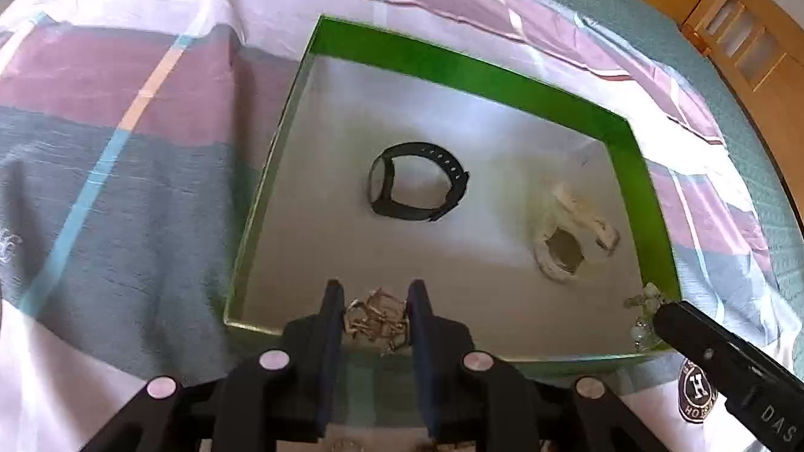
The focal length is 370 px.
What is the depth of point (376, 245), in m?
0.23
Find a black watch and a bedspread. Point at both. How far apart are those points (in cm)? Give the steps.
Black watch: at (378, 192), depth ≈ 23.6 cm
Bedspread: at (99, 143), depth ≈ 21.9 cm
Difference in the image plane ≈ 20.9 cm
Depth difference = 23.6 - 21.9 = 1.7 cm
Distance = √(difference in the image plane² + depth difference²) = √(20.9² + 1.7²) = 21.0 cm
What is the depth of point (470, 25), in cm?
42.3
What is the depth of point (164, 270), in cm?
19.0
